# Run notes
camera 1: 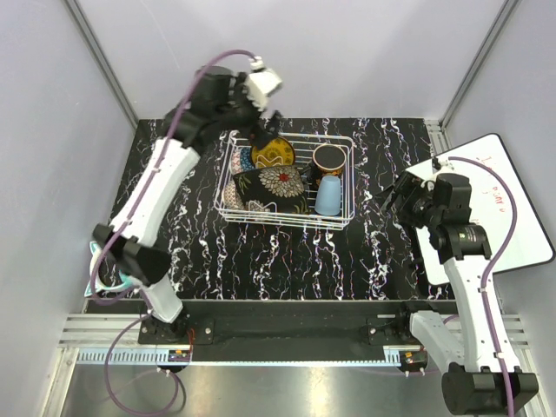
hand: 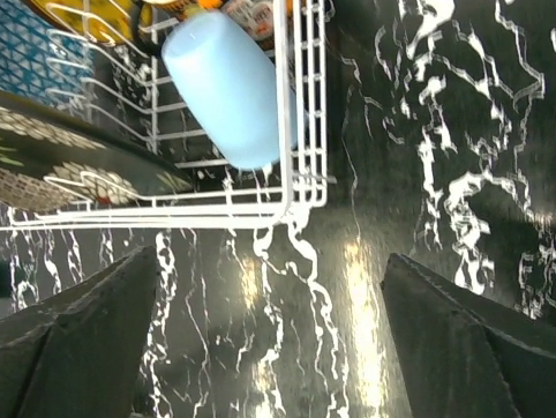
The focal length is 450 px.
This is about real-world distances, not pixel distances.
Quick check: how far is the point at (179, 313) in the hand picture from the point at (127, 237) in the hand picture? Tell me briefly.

I get 4.5 in.

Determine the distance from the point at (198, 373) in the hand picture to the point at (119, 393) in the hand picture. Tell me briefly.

The distance is about 14.8 in.

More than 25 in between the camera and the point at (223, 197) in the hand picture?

No

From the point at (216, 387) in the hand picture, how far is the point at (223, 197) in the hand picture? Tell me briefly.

7.5 in

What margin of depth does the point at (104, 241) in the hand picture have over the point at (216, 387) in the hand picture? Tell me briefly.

Approximately 3.6 in.

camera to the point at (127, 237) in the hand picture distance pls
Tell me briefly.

That's 20.5 in.

